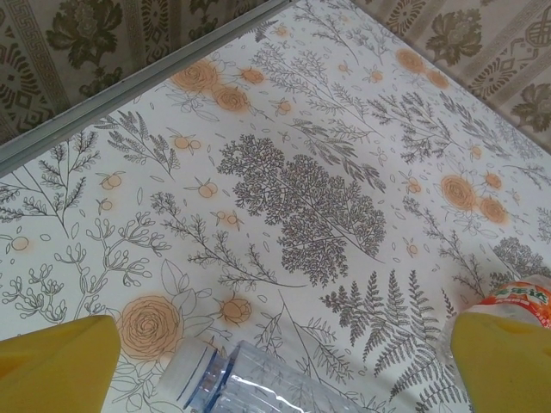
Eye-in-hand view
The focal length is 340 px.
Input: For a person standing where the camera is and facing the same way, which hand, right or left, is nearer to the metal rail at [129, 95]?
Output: left
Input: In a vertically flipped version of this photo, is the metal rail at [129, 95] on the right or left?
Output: left
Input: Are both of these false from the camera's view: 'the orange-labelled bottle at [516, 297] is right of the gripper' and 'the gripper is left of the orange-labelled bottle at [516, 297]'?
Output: no
